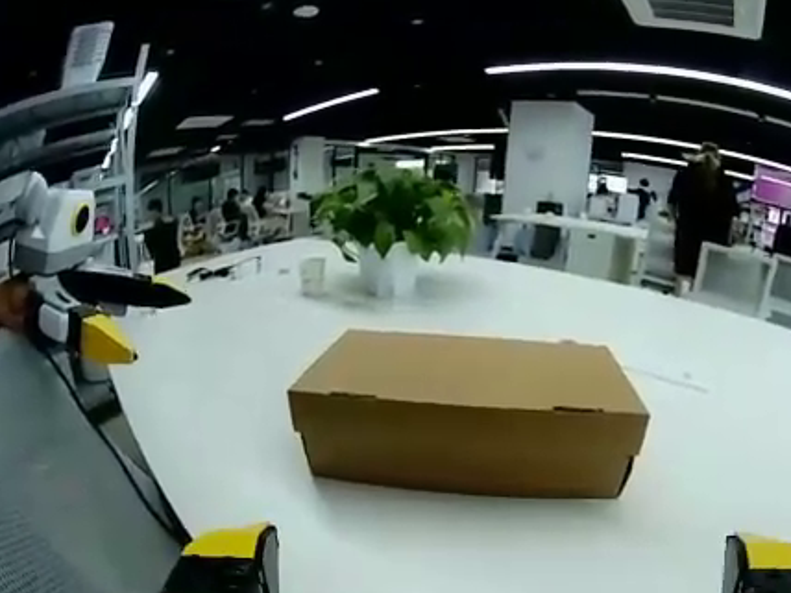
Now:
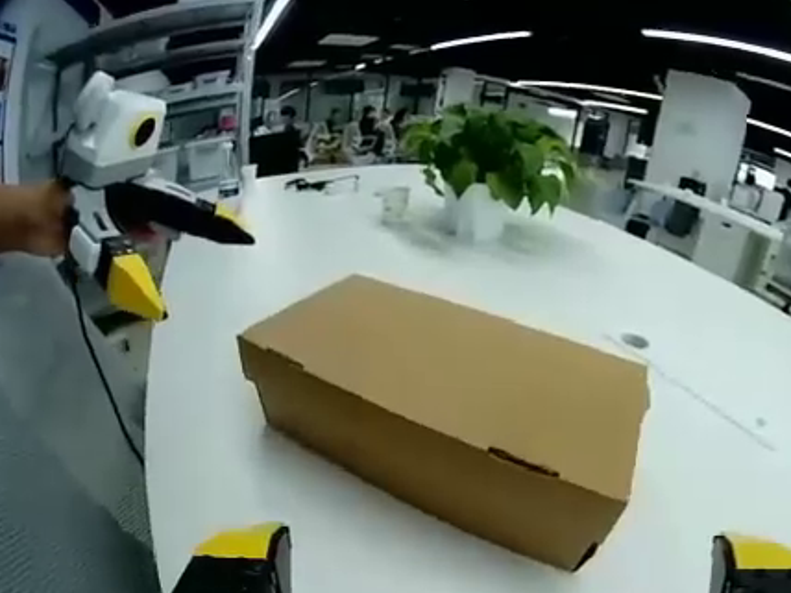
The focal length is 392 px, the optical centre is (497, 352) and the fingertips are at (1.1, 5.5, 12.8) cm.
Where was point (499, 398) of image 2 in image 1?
[533, 382]
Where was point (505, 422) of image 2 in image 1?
[545, 395]
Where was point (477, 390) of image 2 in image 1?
[515, 381]
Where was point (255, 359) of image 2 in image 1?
[305, 411]
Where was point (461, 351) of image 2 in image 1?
[484, 362]
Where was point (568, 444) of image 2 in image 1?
[590, 396]
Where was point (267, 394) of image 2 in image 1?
[311, 442]
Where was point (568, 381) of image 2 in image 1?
[566, 364]
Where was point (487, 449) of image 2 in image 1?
[552, 409]
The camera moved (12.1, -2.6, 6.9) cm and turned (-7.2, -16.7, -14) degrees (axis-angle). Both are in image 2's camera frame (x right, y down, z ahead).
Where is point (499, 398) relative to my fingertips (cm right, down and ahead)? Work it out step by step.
In image 1: (533, 382)
Lens distortion: small
With the camera's turn undone = (533, 382) rotated by (7.2, 16.7, 14) degrees = (651, 356)
Parallax in x = 651 − 499 = 152 px
Pixels from centre = 651 − 497 = 154 px
Depth = (focal length × move right − pixels from centre × move ahead) ÷ parallax = (392 × 12.1 − 154 × 6.9) ÷ 152 = (4743.2 − 1062.6) ÷ 152 = 3680.6 ÷ 152 = 24.2 cm
Right of the camera = (x − centre x) × depth ÷ focal length = (499 − 497) × 24.2 ÷ 392 = 0.1 cm
Down from the camera = (y − centre y) × depth ÷ focal length = (398 − 352) × 24.2 ÷ 392 = 2.8 cm
Offset = (right, down, depth) − fingertips = (0.1, 2.8, 24.2) − (1.1, 5.5, 12.8) = (-1.0, -2.7, 11.4) cm
Is that point where the fingertips would close? no
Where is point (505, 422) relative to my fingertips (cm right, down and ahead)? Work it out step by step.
In image 1: (545, 395)
Lens distortion: small
With the camera's turn undone = (545, 395) rotated by (7.2, 16.7, 14) degrees = (660, 373)
Parallax in x = 660 − 505 = 155 px
Pixels from centre = 660 − 497 = 163 px
Depth = (focal length × move right − pixels from centre × move ahead) ÷ parallax = (392 × 12.1 − 163 × 6.9) ÷ 155 = (4743.2 − 1124.7) ÷ 155 = 3618.5 ÷ 155 = 23.3 cm
Right of the camera = (x − centre x) × depth ÷ focal length = (505 − 497) × 23.3 ÷ 392 = 0.5 cm
Down from the camera = (y − centre y) × depth ÷ focal length = (422 − 352) × 23.3 ÷ 392 = 4.2 cm
Offset = (right, down, depth) − fingertips = (0.5, 4.2, 23.3) − (1.1, 5.5, 12.8) = (-0.6, -1.3, 10.5) cm
Is that point where the fingertips would close? no
